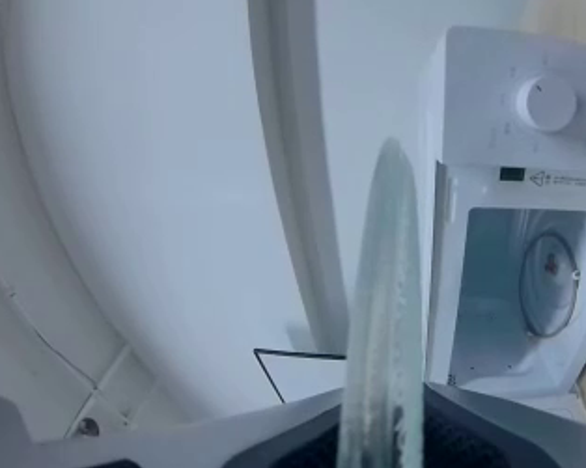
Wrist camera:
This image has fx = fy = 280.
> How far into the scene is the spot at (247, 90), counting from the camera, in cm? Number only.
84.7
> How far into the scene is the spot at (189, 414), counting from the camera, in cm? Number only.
244.9
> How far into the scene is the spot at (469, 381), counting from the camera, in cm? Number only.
31.6
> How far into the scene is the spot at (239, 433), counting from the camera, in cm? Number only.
7.2
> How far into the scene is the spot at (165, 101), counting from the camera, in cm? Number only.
96.3
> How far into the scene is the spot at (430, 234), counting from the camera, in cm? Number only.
23.6
